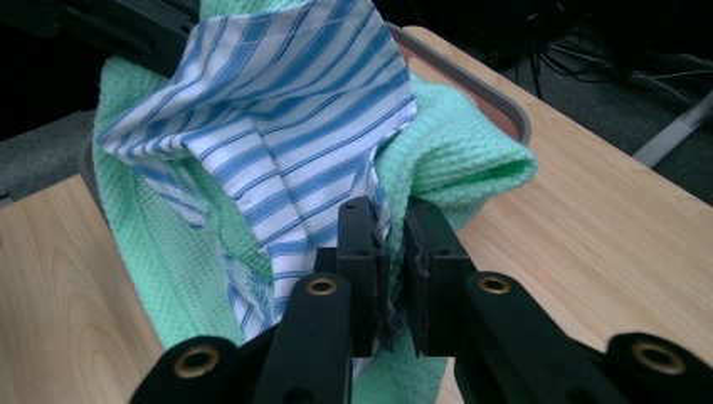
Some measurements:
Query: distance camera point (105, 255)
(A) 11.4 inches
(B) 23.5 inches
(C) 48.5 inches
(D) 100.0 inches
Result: A
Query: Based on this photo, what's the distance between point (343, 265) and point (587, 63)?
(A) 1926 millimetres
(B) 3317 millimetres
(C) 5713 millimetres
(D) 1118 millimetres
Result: A
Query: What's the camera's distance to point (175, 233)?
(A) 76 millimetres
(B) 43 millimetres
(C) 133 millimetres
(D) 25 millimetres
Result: C
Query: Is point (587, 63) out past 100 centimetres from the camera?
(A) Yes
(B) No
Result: A
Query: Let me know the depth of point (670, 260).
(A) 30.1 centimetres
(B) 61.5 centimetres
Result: A
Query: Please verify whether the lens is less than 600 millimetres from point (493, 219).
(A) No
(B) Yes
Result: B
